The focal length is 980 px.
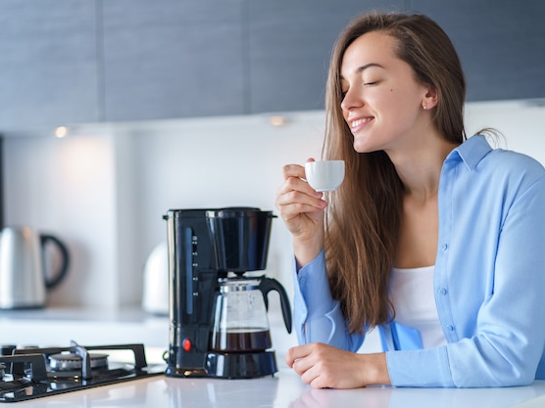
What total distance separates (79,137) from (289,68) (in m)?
1.06

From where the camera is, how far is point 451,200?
183 cm

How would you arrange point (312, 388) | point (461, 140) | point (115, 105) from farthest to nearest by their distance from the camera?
point (115, 105) → point (461, 140) → point (312, 388)

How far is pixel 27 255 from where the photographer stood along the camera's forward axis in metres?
3.71

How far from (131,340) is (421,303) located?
58.0 inches

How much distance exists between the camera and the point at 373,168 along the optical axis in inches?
80.3

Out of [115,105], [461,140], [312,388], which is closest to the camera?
[312,388]

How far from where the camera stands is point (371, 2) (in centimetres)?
309

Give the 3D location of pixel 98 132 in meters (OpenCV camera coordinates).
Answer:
(-0.67, -0.28, 3.80)

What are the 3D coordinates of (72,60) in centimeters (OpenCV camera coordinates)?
(-72, -52, 355)

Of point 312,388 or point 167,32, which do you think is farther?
point 167,32

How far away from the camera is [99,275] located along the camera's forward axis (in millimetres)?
3825

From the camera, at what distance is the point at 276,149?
3.62 metres

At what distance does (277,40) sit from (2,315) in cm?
143

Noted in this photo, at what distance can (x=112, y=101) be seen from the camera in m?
3.48

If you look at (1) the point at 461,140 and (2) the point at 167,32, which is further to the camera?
(2) the point at 167,32

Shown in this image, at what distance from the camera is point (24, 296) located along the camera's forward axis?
12.1 feet

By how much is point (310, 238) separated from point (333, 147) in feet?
0.71

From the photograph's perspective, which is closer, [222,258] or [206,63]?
[222,258]

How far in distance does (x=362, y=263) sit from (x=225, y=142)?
1857 millimetres

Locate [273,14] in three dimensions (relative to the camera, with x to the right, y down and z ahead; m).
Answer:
(0.00, -0.62, 3.22)

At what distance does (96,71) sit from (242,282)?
1874mm

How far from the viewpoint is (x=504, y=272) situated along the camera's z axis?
1.65m
